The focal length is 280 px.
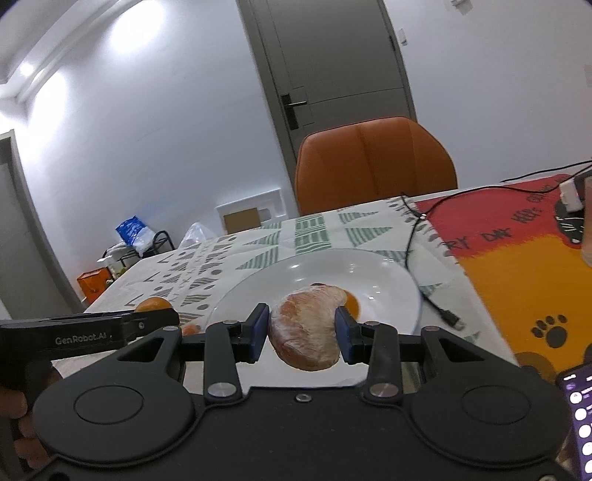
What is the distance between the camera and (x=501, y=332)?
193 millimetres

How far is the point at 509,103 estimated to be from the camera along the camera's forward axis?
0.634 meters

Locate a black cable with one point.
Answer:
[412, 235]

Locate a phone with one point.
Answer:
[577, 411]

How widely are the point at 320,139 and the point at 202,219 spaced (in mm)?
1350

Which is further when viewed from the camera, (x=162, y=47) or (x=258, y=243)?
(x=162, y=47)

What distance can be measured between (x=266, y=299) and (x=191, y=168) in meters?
1.685

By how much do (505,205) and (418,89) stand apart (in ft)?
4.269

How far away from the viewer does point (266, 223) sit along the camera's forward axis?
183.3 cm

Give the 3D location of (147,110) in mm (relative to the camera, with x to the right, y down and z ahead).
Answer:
(-1093, -932, 1538)

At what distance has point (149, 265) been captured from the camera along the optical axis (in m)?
0.590

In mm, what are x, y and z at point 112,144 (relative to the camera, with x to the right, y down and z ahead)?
(-1458, -762, 1626)

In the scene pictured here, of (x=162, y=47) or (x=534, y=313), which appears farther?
(x=162, y=47)

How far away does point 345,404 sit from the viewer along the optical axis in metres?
0.053

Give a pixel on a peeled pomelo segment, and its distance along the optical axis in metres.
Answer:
[307, 326], 0.125 metres

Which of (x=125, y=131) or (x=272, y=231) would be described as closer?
(x=272, y=231)

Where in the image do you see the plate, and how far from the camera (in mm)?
(385, 281), 267 mm

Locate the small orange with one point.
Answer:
(352,303)

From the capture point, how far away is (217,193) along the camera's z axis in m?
1.790

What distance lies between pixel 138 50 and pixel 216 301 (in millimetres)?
2046

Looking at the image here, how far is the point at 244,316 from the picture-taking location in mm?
289

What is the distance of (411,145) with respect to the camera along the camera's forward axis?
0.744 metres
